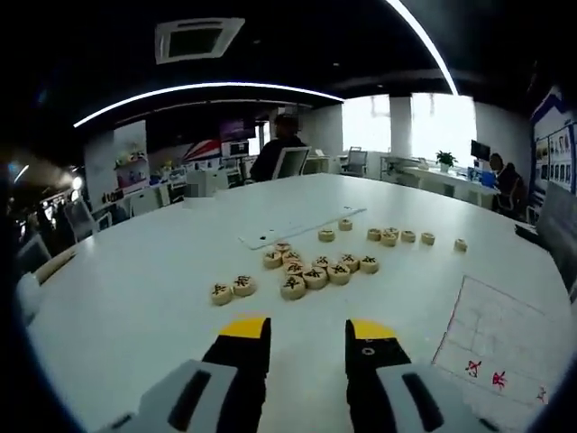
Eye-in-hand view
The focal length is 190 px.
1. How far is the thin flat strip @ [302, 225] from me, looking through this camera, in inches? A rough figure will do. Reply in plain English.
The thin flat strip @ [302, 225] has a depth from the camera of 14 inches.
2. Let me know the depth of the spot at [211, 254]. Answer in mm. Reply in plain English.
The spot at [211, 254] has a depth from the camera of 281 millimetres.
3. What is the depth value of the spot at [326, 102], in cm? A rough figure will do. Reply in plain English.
Measured from the camera, the spot at [326, 102] is 500 centimetres away.
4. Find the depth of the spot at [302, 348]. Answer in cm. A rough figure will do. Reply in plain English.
The distance between the lens and the spot at [302, 348] is 13 centimetres.
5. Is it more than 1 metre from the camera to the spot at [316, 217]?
Nope.
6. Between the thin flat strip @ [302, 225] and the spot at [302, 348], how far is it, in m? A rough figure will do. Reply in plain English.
Between the spot at [302, 348] and the thin flat strip @ [302, 225], the distance is 0.26 metres.
